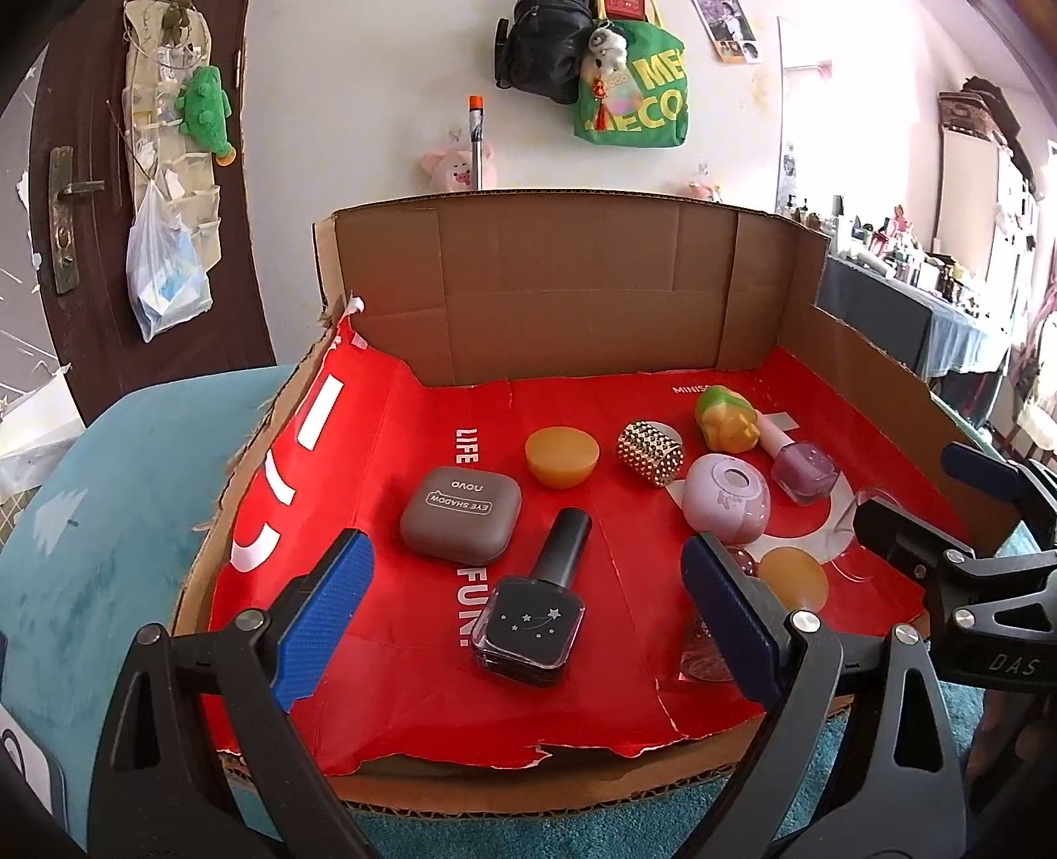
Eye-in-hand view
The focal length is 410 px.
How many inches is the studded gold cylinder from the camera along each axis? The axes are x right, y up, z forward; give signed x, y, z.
(2.5, -0.6, 7.9)
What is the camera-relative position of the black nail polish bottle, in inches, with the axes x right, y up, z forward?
(0.0, -2.8, 4.8)
